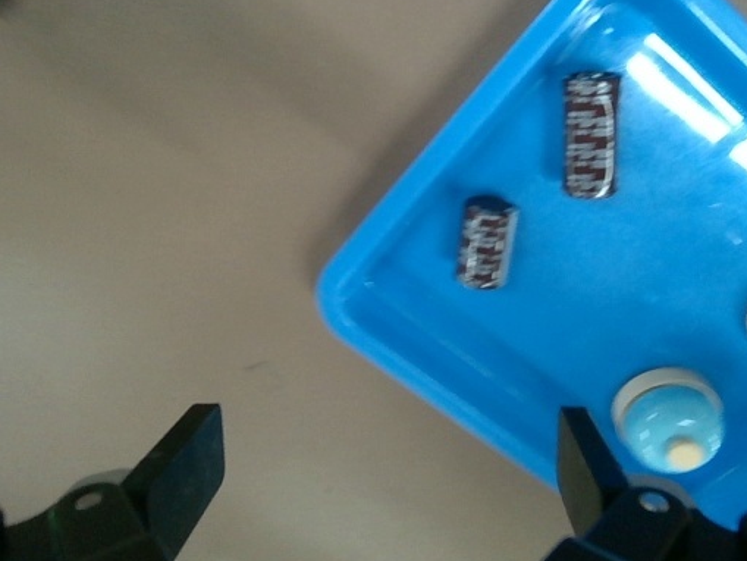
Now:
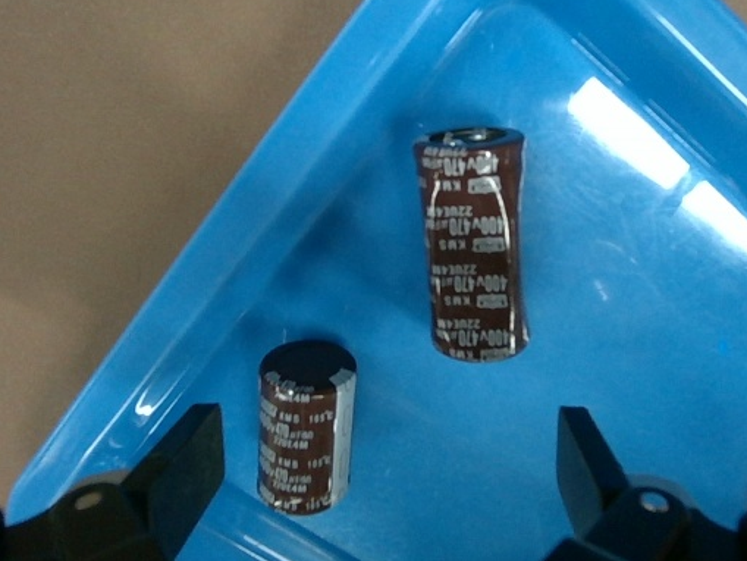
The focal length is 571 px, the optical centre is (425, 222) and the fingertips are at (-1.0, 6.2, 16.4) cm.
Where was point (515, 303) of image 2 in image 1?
[612, 166]
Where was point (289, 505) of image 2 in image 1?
[477, 283]
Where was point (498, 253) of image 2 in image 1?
[605, 137]
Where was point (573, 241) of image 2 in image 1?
[644, 138]
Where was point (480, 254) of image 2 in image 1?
[595, 137]
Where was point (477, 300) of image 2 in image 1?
[592, 163]
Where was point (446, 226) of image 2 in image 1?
[578, 122]
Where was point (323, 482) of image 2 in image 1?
[496, 271]
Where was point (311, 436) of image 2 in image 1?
[496, 240]
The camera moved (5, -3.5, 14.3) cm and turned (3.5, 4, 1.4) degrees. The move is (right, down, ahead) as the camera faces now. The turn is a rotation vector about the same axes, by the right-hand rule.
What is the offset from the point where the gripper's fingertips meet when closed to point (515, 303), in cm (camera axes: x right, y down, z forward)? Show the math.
Match in image 1: (612, 166)
Lens distortion: small
With the camera's turn undone = (612, 166) rotated by (-3.5, -4, -1.4) degrees = (567, 198)
Parallax in y = 198 - 303 = -105 px
Pixels from centre = 198 - 222 = -24 px
Depth = (focal length * move down - pixels from centre * move ahead) / parallax = (571 * (-3.5) - (-24) * 14.3) / (-105) = (-1998.5 - (-343.2)) / (-105) = -1655.3 / (-105) = 15.8 cm
Right of the camera = (x - centre x) * depth / focal length = (515 - 425) * 15.8 / 571 = 2.5 cm
Down from the camera = (y - centre y) * depth / focal length = (303 - 222) * 15.8 / 571 = 2.2 cm
Offset = (right, down, depth) - fingertips = (2.5, 2.2, 15.8) - (-1.0, 6.2, 16.4) = (3.5, -4.0, -0.6) cm
Would closing now pinch that exact spot? no
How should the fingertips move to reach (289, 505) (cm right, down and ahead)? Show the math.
Match in image 1: (477, 283)
Lens distortion: small
With the camera's turn undone = (477, 283) rotated by (-3.5, -4, -1.4) degrees = (439, 317)
Parallax in y = 317 - 505 = -188 px
Pixels from centre = 317 - 222 = 95 px
Depth = (focal length * move down - pixels from centre * move ahead) / parallax = (571 * (-3.5) - 95 * 14.3) / (-188) = (-1998.5 - 1358.5) / (-188) = -3357 / (-188) = 17.9 cm
Right of the camera = (x - centre x) * depth / focal length = (289 - 425) * 17.9 / 571 = -4.3 cm
Down from the camera = (y - centre y) * depth / focal length = (505 - 222) * 17.9 / 571 = 8.9 cm
Offset = (right, down, depth) - fingertips = (-4.3, 8.9, 17.9) - (-1.0, 6.2, 16.4) = (-3.3, 2.7, 1.5) cm
Would closing now pinch that exact spot? no
